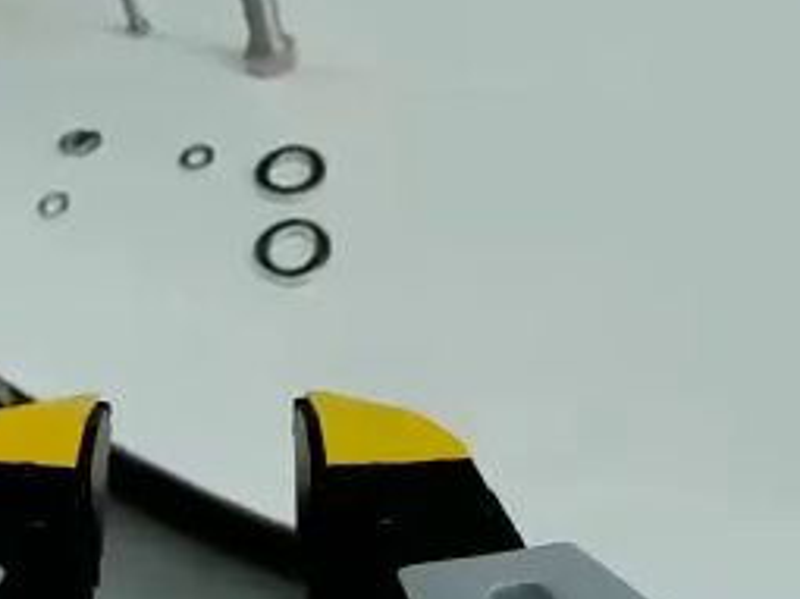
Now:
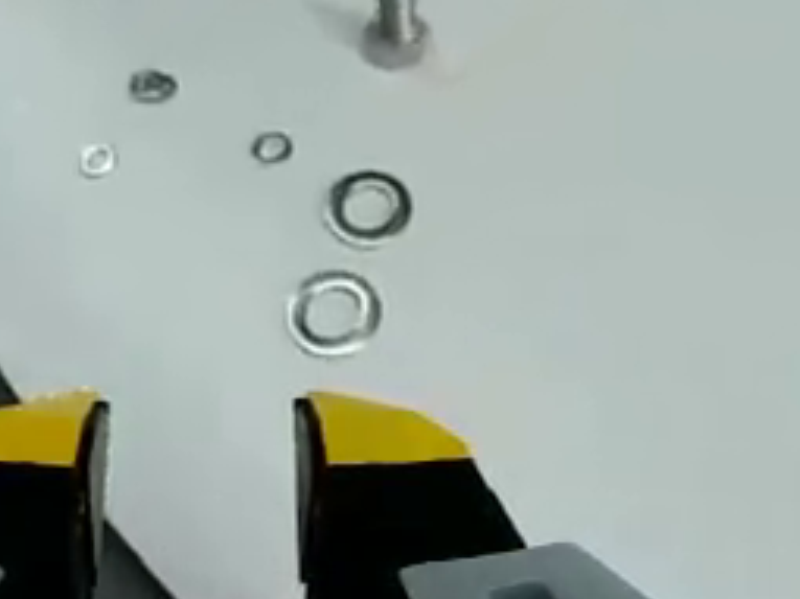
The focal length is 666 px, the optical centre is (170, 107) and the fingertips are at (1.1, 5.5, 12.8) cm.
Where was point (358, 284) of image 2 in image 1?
[302, 226]
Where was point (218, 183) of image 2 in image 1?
[158, 197]
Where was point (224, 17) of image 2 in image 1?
[122, 75]
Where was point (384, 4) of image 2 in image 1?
[254, 27]
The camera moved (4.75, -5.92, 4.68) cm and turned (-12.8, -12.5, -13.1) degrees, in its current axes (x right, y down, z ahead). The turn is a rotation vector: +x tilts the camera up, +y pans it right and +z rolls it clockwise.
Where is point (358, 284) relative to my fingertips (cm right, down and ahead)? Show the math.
In image 1: (302, 226)
Lens distortion: small
With the camera's turn undone = (302, 226) rotated by (12.8, 12.5, 13.1) degrees = (442, 125)
Parallax in y = 125 − 284 = -159 px
Pixels from centre = 125 − 107 = 18 px
Depth = (focal length × move down − pixels from centre × move ahead) / parallax = (666 × (-5.92) − 18 × 4.68) / (-159) = (-3942.72 − 84.24) / (-159) = -4026.96 / (-159) = 25.3 cm
Right of the camera ≈ 7.5 cm
Down from the camera ≈ 7.1 cm
Offset = (right, down, depth) − fingertips = (7.5, 7.1, 25.3) − (1.1, 5.5, 12.8) = (6.4, 1.6, 12.5) cm
Between the fingers? no
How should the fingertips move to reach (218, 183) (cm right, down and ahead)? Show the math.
In image 1: (158, 197)
Lens distortion: small
With the camera's turn undone = (158, 197) rotated by (12.8, 12.5, 13.1) degrees = (301, 60)
Parallax in y = 60 − 183 = -123 px
Pixels from centre = 60 − 107 = -47 px
Depth = (focal length × move down − pixels from centre × move ahead) / parallax = (666 × (-5.92) − (-47) × 4.68) / (-123) = (-3942.72 − (-219.96)) / (-123) = -3722.76 / (-123) = 30.3 cm
Right of the camera = (x − centre x) × depth / focal length = (218 − 170) × 30.3 / 666 = 2.2 cm
Down from the camera = (y − centre y) × depth / focal length = (183 − 107) × 30.3 / 666 = 3.5 cm
Offset = (right, down, depth) − fingertips = (2.2, 3.5, 30.3) − (1.1, 5.5, 12.8) = (1.1, -2.0, 17.5) cm
Between the fingers? no
